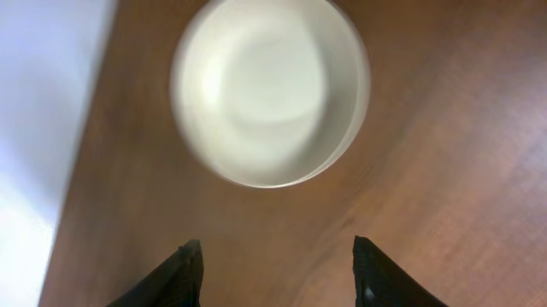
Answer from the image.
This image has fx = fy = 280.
1. Would moving the gripper 10 cm in its pointing direction leave it still before the bowl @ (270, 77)?
yes
2. What's the image-vertical offset of the bowl from the gripper's line in the wrist camera?
1.9 cm up
